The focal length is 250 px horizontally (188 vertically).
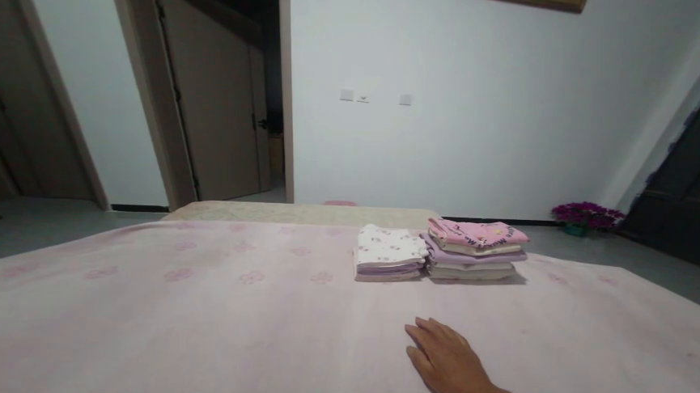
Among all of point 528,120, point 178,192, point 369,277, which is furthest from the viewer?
point 178,192

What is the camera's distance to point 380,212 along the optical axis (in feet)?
3.471

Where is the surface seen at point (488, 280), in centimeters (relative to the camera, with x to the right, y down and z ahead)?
(33.7, 27.2, 56.1)

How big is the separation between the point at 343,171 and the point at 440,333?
1.762 m

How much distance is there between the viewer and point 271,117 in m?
2.700

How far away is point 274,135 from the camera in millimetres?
2781

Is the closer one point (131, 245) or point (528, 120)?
point (131, 245)

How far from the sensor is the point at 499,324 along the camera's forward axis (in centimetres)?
41.2

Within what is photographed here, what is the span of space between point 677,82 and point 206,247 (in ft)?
8.891

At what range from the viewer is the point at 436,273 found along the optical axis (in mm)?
553

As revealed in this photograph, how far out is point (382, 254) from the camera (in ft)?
1.827

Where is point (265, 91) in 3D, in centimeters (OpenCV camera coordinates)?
(-74.8, -125.7, 251.5)

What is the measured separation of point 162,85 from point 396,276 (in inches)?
83.38

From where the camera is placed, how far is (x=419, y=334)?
37.3cm

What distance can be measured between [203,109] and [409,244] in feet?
7.083

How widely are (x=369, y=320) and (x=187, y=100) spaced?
2.267 metres

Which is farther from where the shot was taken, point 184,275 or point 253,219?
point 253,219

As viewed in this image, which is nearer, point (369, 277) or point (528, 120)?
point (369, 277)

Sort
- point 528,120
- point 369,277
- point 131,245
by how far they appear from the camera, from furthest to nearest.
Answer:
point 528,120
point 131,245
point 369,277

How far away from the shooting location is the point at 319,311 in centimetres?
45.6

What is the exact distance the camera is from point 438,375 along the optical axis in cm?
30.0

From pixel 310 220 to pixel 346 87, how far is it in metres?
1.283

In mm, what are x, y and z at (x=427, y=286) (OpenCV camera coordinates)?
(176, 271, 538)
